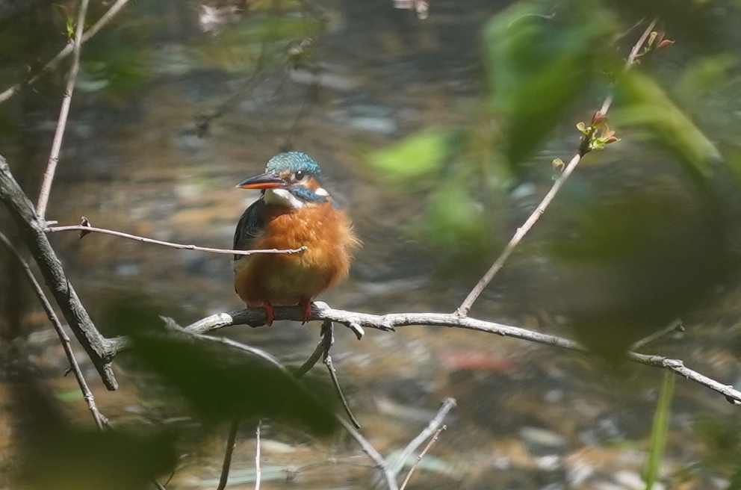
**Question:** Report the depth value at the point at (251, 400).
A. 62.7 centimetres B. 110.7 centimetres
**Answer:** A. 62.7 centimetres

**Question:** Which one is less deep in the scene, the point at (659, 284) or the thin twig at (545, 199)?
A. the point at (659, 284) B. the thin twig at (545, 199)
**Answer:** A. the point at (659, 284)

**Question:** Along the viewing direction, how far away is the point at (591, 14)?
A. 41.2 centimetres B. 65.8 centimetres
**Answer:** B. 65.8 centimetres

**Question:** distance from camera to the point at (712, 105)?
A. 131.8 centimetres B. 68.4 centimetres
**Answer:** B. 68.4 centimetres

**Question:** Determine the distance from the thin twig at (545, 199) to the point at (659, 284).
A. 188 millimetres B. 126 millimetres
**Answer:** B. 126 millimetres

